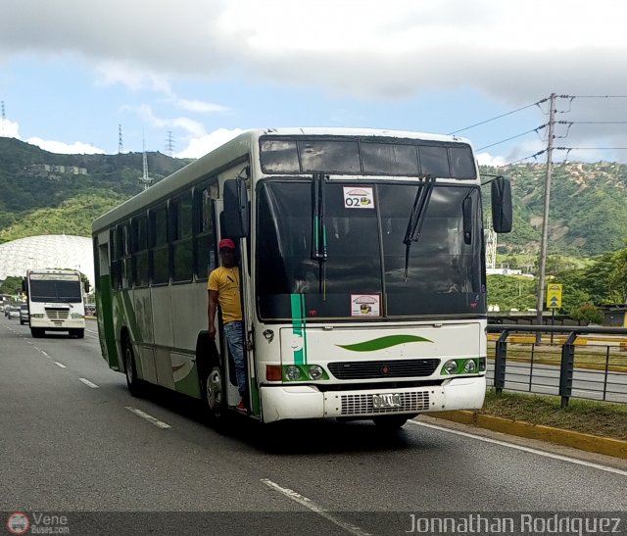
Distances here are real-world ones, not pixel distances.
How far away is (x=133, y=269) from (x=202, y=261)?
13.3 ft

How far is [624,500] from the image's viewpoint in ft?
21.6

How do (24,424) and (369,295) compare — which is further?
(24,424)

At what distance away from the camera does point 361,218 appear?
8469 mm

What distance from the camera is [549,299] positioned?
135ft

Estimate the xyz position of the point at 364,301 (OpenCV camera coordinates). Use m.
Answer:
(0.50, 0.32, 8.35)

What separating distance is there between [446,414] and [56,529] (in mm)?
6652

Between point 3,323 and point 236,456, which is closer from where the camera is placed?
point 236,456

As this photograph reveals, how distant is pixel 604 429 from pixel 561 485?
2261 mm

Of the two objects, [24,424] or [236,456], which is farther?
[24,424]

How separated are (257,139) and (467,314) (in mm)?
2734

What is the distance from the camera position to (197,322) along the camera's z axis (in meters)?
10.3

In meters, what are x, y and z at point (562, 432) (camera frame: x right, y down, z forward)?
(2.66, 1.75, 9.24)

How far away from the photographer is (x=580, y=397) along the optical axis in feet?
34.7

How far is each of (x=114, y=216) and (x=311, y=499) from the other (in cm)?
980

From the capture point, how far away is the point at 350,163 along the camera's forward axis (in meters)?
8.66

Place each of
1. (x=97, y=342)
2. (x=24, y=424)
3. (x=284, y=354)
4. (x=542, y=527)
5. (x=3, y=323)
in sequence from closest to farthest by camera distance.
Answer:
(x=542, y=527), (x=284, y=354), (x=24, y=424), (x=97, y=342), (x=3, y=323)

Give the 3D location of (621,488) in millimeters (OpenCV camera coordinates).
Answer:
(2493, 1784, 7020)

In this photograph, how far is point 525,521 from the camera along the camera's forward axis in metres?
5.90

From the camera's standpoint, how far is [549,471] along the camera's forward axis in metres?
7.69

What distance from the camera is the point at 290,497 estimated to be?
6.66 m

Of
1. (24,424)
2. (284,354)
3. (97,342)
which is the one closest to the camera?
(284,354)

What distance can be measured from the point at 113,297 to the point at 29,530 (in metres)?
10.1
